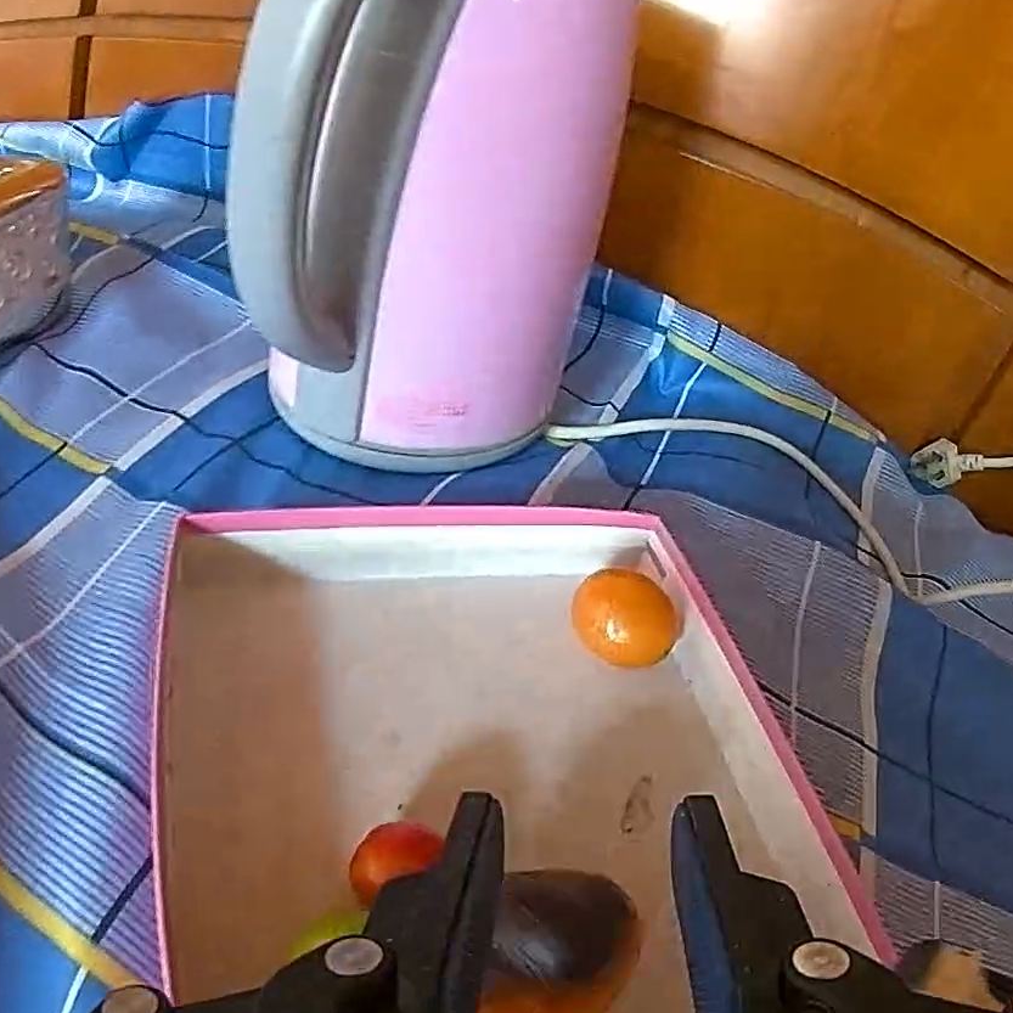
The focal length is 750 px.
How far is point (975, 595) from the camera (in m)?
0.408
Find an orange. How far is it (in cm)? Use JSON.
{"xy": [623, 613], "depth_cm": 25.8}
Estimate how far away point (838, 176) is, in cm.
37.5
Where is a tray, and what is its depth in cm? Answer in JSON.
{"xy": [372, 663], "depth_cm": 23.9}
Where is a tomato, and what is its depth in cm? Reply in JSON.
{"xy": [393, 849], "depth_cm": 17.4}
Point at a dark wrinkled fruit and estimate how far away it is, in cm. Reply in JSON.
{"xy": [562, 921], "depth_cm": 15.8}
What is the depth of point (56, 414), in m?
0.279
